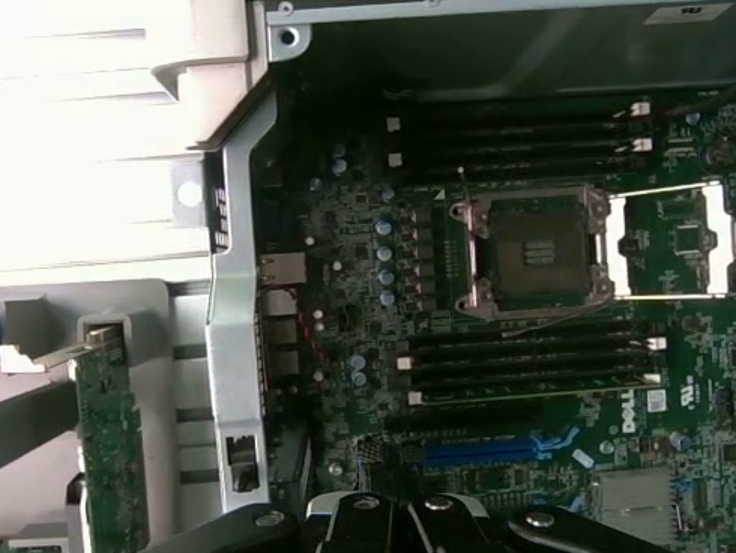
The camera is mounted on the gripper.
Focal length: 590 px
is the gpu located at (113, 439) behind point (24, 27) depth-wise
Nope
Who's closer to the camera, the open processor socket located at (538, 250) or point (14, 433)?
Looks like point (14, 433).
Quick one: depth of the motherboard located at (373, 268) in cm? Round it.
35 centimeters, roughly.
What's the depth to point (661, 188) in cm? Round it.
Roughly 35 centimeters.
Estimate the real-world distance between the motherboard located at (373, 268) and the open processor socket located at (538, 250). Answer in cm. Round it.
Approximately 10 centimeters.
